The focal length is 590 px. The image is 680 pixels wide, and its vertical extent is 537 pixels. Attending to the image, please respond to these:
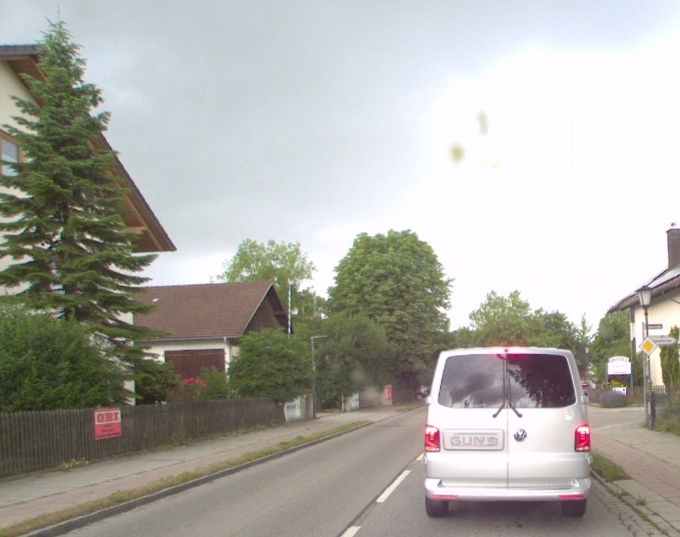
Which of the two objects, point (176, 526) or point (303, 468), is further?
point (303, 468)

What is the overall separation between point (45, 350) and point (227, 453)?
403cm

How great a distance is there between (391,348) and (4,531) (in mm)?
38444

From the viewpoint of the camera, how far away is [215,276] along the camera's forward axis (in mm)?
50558

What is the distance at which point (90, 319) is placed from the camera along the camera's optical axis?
1498cm

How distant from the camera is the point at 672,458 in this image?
939 cm

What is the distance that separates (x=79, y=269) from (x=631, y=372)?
34.5m

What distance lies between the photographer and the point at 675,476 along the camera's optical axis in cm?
784

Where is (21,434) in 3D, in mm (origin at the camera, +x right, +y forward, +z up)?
(-5199, 10929, -2832)

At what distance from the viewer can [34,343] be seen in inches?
502

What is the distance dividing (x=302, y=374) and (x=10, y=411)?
487 inches

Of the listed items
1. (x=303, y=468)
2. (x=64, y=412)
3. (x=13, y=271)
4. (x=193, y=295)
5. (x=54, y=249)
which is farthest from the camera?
(x=193, y=295)

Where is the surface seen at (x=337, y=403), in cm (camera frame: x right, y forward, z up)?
(-3, 3451, -777)

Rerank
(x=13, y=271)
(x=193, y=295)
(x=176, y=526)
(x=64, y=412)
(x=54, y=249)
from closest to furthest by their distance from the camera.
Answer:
1. (x=176, y=526)
2. (x=64, y=412)
3. (x=13, y=271)
4. (x=54, y=249)
5. (x=193, y=295)

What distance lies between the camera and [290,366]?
75.0 feet

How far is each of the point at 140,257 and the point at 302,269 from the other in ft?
105

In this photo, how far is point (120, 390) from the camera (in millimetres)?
14255

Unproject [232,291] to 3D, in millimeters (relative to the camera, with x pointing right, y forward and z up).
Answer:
(-6980, 43749, -1834)

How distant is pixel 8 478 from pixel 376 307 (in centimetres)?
3838

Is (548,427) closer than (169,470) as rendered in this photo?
Yes

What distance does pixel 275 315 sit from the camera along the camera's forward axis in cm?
4628

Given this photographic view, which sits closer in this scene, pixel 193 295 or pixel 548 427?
pixel 548 427

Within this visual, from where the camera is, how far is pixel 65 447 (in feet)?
38.9
